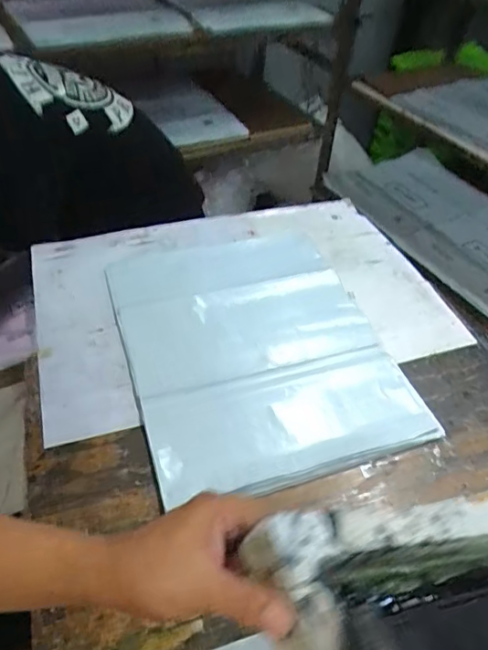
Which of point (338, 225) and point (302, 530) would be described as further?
point (338, 225)

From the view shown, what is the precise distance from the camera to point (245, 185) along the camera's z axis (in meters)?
1.857

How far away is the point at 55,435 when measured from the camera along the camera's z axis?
706mm

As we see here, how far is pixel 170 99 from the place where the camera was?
1.550m

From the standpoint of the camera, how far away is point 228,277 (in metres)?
0.931

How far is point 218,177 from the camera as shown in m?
1.782

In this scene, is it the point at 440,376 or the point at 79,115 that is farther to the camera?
the point at 79,115

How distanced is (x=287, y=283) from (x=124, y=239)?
0.359 meters

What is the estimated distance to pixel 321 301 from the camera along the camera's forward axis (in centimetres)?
92.5

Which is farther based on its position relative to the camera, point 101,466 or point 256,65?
point 256,65

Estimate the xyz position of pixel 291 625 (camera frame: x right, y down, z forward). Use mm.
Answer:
(28, 179, 303)

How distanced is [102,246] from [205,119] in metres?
0.958

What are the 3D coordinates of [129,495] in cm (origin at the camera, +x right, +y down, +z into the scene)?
(-14.8, 22.0, 65.7)

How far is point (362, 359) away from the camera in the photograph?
841mm

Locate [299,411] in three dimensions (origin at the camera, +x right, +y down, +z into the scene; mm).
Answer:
(81, 127, 751)

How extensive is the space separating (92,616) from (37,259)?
65.5 centimetres

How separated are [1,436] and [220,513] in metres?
0.649

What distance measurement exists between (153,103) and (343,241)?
0.843 m

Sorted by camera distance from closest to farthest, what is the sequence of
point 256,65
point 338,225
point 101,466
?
point 101,466
point 338,225
point 256,65

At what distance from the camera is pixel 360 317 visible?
907mm

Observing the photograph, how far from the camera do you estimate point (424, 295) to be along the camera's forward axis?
0.968m

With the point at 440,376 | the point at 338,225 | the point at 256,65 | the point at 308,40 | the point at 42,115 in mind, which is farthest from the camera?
the point at 256,65

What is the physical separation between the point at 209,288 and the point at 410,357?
36.8 cm
